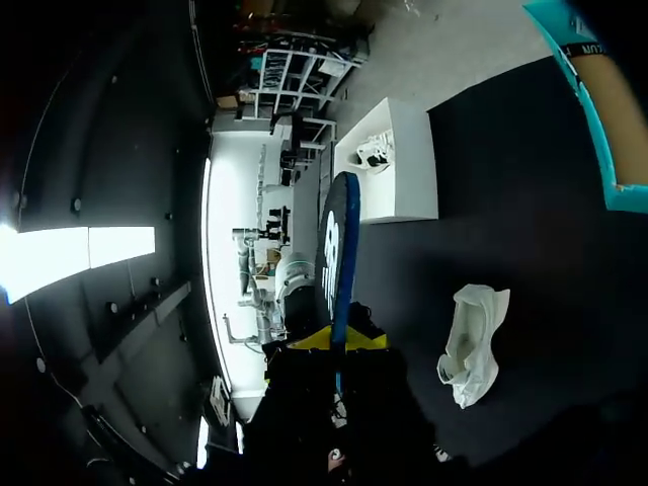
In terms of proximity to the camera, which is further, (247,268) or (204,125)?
(204,125)

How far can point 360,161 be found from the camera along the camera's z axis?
0.705 meters

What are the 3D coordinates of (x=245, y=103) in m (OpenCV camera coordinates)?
(-2.088, -3.242, 3.587)

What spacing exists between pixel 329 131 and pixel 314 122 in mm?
336

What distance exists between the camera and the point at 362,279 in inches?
34.78

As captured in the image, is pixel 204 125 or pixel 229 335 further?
pixel 204 125

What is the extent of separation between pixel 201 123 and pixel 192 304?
13.727 feet

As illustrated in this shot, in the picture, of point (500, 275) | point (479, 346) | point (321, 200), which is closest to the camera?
point (479, 346)

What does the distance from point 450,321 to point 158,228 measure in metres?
4.618

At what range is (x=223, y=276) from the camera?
4166 mm

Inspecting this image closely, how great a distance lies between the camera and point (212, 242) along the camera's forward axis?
13.197 feet

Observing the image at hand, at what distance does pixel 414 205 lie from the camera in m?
0.448

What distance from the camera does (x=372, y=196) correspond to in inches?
30.78

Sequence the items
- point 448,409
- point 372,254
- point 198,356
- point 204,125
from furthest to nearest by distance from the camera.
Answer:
point 198,356
point 204,125
point 372,254
point 448,409

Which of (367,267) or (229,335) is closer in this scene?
(367,267)

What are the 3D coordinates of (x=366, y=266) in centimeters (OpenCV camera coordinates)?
(10.9, 7.1, 85.7)

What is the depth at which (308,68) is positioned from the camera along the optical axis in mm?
2457

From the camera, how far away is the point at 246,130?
12.740ft

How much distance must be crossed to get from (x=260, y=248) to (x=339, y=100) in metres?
3.286

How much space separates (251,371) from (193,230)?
3.722m

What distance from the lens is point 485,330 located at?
0.282m

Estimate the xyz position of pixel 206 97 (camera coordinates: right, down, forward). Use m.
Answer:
(-2.774, -3.157, 2.920)

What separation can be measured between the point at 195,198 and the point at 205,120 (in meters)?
1.839
